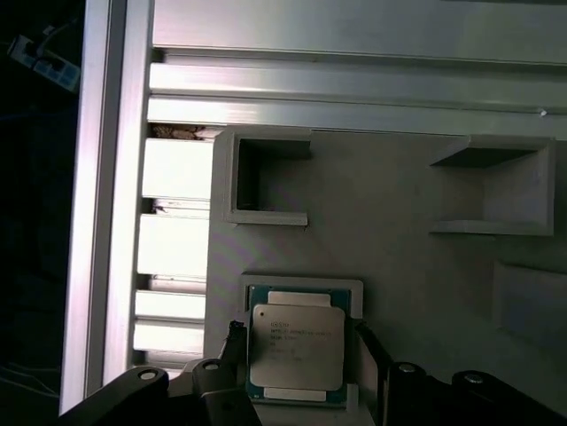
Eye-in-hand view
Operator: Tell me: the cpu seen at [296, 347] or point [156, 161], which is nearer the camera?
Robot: From the camera's viewpoint, the closer of the cpu seen at [296, 347] and point [156, 161] is the cpu seen at [296, 347].
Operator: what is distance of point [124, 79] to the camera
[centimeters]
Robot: In camera coordinates, point [124, 79] has a depth of 18.4 cm.
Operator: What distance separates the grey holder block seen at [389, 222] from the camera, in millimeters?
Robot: The grey holder block seen at [389, 222] has a depth from the camera of 171 mm.
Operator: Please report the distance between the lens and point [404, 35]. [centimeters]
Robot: In camera coordinates, point [404, 35] has a depth of 17.9 cm.
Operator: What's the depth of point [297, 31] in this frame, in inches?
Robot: From the lens, point [297, 31] is about 7.1 in away.
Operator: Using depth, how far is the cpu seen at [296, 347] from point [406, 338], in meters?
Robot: The distance separating the cpu seen at [296, 347] and point [406, 338] is roughly 0.056 m.
